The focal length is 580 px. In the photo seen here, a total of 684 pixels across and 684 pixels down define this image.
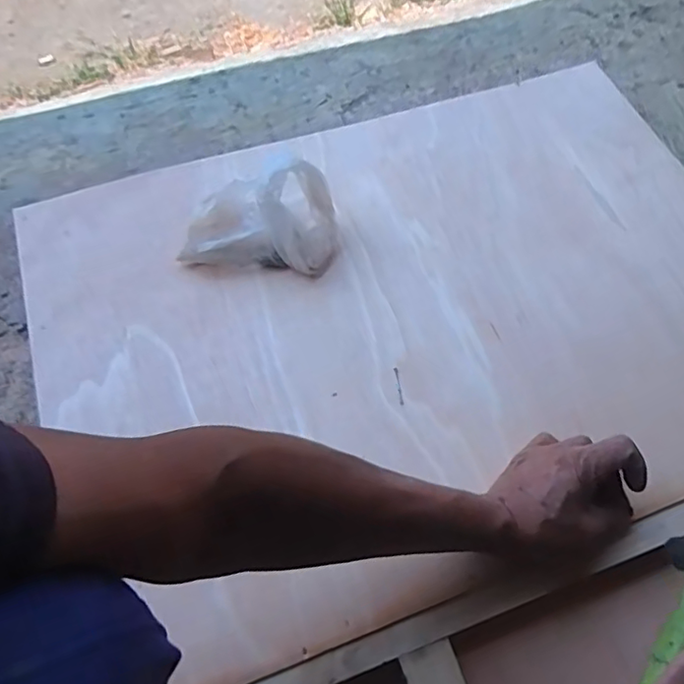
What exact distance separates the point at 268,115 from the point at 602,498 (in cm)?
71.3

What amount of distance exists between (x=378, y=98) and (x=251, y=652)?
0.784 meters

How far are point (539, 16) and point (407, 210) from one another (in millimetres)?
584

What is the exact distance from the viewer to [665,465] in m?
0.495

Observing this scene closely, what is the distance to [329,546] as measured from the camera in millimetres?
365

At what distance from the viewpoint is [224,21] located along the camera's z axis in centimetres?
118.9

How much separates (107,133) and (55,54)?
16.68 inches

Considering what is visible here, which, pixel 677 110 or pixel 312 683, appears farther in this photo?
pixel 677 110

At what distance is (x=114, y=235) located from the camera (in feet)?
2.137

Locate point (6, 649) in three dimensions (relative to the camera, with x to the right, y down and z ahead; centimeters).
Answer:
(-11.2, 10.3, 20.0)

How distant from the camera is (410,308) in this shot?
1.939 ft

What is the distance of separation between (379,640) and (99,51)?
114.5 cm

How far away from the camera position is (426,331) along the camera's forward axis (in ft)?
1.895

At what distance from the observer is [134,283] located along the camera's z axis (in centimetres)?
62.2

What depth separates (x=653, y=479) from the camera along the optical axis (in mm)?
489

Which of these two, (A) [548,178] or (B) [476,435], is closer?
(B) [476,435]

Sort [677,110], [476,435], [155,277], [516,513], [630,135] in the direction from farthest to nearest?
[677,110] → [630,135] → [155,277] → [476,435] → [516,513]

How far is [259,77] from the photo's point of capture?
0.941 metres

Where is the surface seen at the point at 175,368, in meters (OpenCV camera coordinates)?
(-0.159, 0.027, 0.578)

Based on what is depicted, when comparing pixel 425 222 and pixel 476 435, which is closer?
pixel 476 435

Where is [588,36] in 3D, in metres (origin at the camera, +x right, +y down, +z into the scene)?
(0.411, -0.506, 0.962)

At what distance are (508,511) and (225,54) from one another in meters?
1.061

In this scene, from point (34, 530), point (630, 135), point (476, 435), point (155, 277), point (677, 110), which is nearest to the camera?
point (34, 530)
